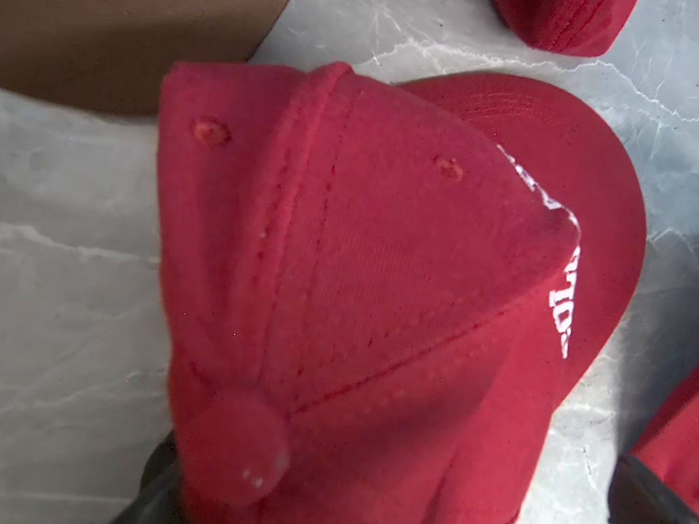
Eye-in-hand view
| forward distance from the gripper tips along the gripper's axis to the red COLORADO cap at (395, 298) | 9 millimetres |
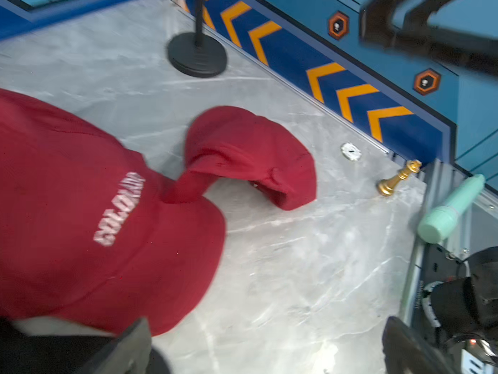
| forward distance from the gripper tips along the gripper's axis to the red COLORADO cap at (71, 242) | 94 millimetres |
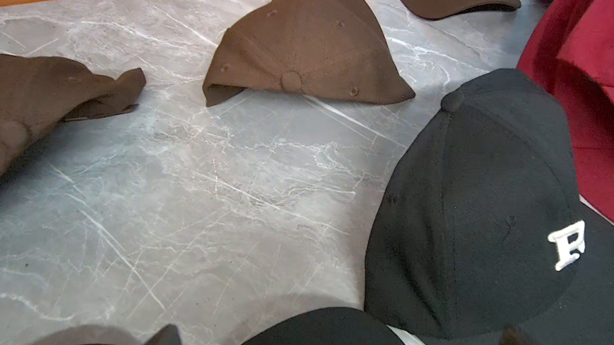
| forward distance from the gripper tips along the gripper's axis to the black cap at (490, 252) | 85 millimetres |
